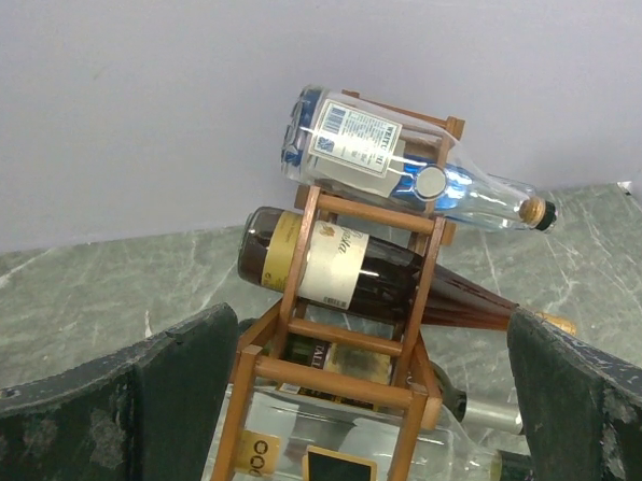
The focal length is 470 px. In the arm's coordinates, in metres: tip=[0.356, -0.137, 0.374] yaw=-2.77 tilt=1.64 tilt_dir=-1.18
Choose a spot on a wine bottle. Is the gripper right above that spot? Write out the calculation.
Wine bottle: pixel (361, 147)
Where the gripper would land: below the image
Error right in the image ≈ -0.001 m
Error up in the image ≈ 0.243 m
Image right, in the arm's axes = (cos(yaw), sin(yaw)) = (cos(-2.77), sin(-2.77)) = (-0.932, -0.363)
Image up, in the arm's axes = (-sin(yaw), cos(yaw)) = (0.363, -0.932)
Move = error right · image right + error up · image up = -0.001 · (-0.932, -0.363) + 0.243 · (0.363, -0.932) = (0.089, -0.226) m
New position = tip + move = (0.356, -0.137) + (0.089, -0.226) = (0.445, -0.363) m
Length of the move = √(0.089² + (-0.226)²) = 0.243 m
Lined up (within 0.02 m)? 0.243 ≥ 0.02, so no
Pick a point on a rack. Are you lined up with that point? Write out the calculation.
Rack: pixel (412, 395)
Where the gripper would land: below the image
Error right in the image ≈ 0.044 m
Error up in the image ≈ 0.041 m
Image right, in the arm's axes = (cos(yaw), sin(yaw)) = (cos(-2.77), sin(-2.77)) = (-0.932, -0.363)
Image up, in the arm's axes = (-sin(yaw), cos(yaw)) = (0.363, -0.932)
Move = error right · image right + error up · image up = 0.044 · (-0.932, -0.363) + 0.041 · (0.363, -0.932) = (-0.026, -0.054) m
New position = tip + move = (0.356, -0.137) + (-0.026, -0.054) = (0.330, -0.191) m
Length of the move = √((-0.026)² + (-0.054)²) = 0.060 m
Lined up (within 0.02 m)? 0.060 ≥ 0.02, so no
